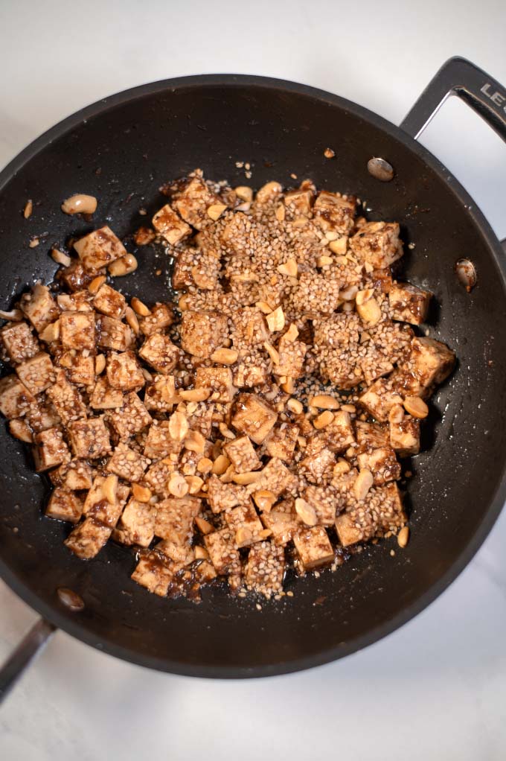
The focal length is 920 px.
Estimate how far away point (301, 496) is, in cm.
48.3
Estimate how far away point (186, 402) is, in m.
0.491
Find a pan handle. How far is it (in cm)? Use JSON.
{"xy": [464, 90], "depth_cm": 46.0}
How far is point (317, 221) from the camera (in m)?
0.503
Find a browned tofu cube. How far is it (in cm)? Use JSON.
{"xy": [265, 568], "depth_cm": 47.7}
